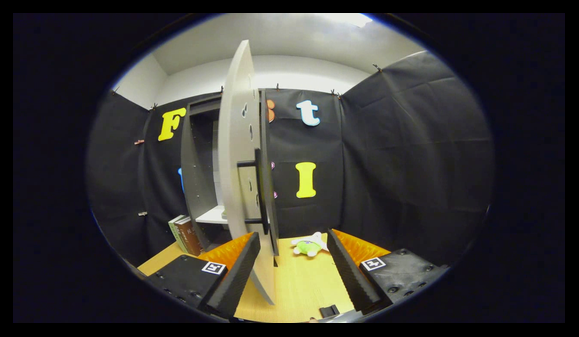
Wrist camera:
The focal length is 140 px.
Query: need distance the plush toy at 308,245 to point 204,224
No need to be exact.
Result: approx. 22 in
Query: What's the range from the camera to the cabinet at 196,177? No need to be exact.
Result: approx. 22 in
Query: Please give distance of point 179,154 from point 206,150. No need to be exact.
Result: approx. 16 in
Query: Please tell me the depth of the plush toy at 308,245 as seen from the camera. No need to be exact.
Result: approx. 26 in
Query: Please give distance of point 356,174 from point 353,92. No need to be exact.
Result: approx. 30 in
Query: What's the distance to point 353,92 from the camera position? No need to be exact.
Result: approx. 35 in
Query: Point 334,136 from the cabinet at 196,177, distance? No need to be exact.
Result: approx. 40 in
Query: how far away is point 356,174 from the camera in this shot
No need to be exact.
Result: approx. 40 in
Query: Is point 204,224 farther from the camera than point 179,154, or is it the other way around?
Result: point 179,154
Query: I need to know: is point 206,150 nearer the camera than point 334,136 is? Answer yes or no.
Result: yes
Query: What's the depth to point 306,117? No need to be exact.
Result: approx. 40 in
